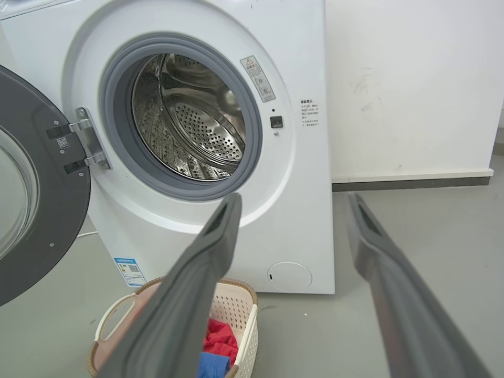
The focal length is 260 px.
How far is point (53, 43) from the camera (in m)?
0.452
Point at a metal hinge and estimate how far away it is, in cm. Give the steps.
Position in the image: (81, 127)
Opposite edges: (75, 111), (97, 164)
Apparent size = √((97 - 75)² + (164 - 111)²) = 57 px
Actual size ≈ 11.7 cm
Distance from the camera = focal length · actual size / apparent size = 260 · 11.7 / 57 = 53.4 cm
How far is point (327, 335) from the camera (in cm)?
60.9
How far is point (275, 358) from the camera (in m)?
0.574
